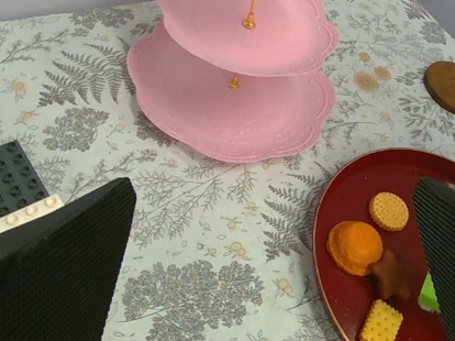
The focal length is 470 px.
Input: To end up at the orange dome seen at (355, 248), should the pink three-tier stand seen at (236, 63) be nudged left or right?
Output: right
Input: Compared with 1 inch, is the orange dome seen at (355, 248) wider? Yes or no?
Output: Yes
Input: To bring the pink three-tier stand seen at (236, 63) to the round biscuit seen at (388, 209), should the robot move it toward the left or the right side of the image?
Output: right
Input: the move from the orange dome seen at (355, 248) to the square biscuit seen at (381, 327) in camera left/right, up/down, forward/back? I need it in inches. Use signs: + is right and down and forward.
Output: (0.9, 2.8, -1.1)
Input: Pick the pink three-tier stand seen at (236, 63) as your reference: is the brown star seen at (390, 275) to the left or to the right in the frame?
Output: right
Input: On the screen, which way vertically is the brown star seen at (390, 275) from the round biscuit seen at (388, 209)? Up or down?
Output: down
